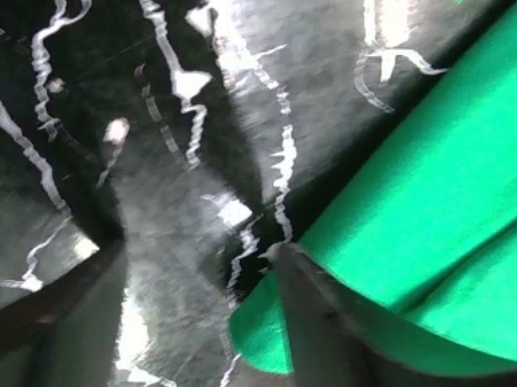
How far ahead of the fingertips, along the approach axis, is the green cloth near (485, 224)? approx. 25 mm
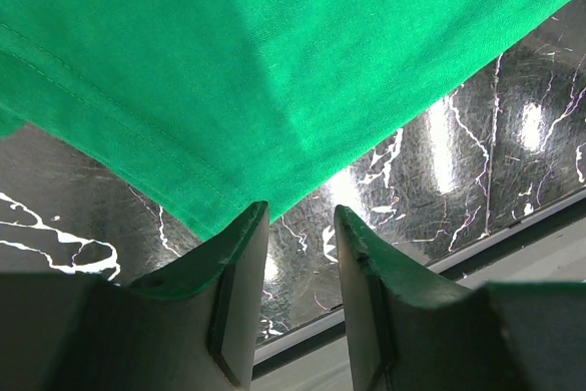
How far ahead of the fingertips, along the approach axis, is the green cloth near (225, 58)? approx. 29 mm
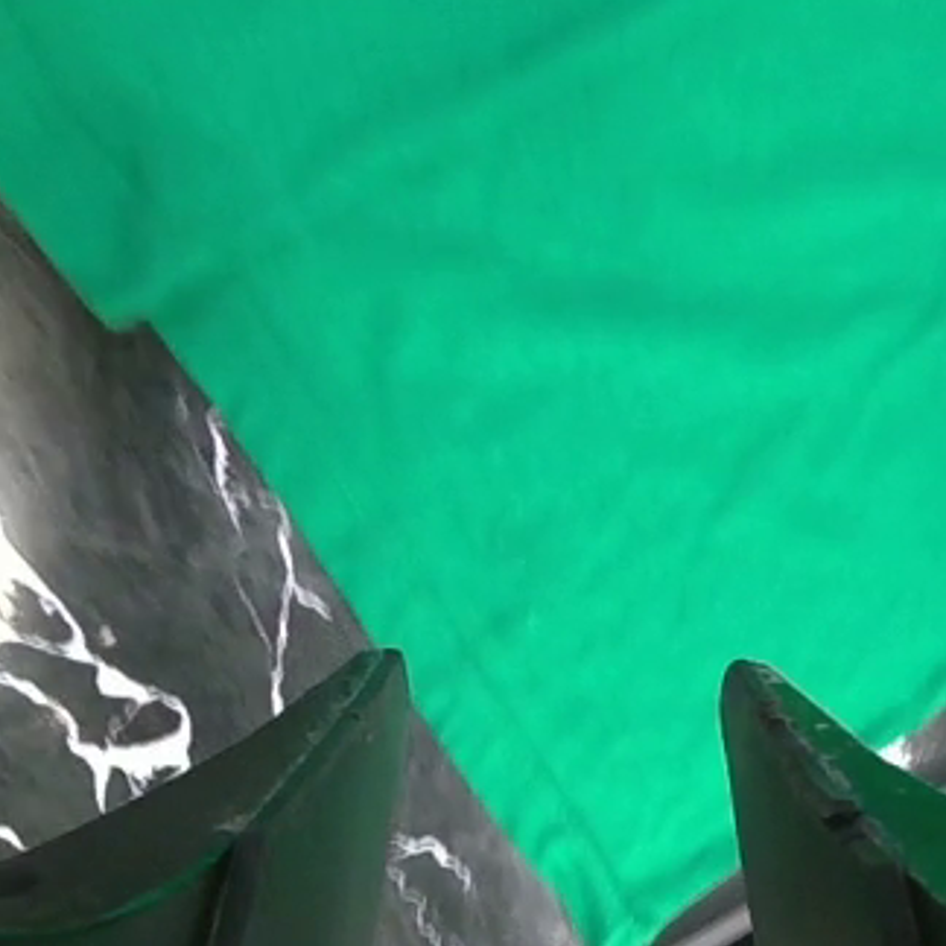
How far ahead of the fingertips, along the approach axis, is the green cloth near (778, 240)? approx. 155 mm
